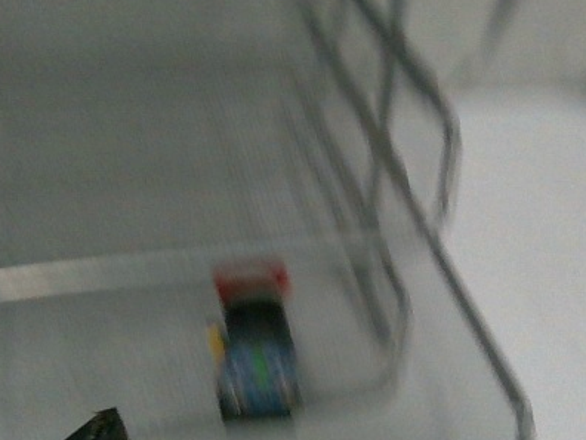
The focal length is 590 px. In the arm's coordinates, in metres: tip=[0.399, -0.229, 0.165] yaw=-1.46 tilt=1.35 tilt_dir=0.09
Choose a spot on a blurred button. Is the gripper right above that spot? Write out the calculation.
Blurred button: at (255, 350)
Going straight down, the gripper lands: below the picture
Offset right in the picture ~ -0.010 m
Offset up in the picture ~ 0.123 m
Picture right, in the arm's axes = (cos(yaw), sin(yaw)) = (cos(-1.46), sin(-1.46)) = (0.111, -0.994)
Picture up, in the arm's axes = (-sin(yaw), cos(yaw)) = (0.994, 0.111)
Move = offset right * picture right + offset up * picture up = -0.010 * (0.111, -0.994) + 0.123 * (0.994, 0.111) = (0.121, 0.024) m
Target = tip + move = (0.399, -0.229) + (0.121, 0.024) = (0.520, -0.205) m
Length of the move = sqrt(0.121**2 + 0.024**2) = 0.123 m
Lined up (within 0.02 m)? 0.123 >= 0.02, so no
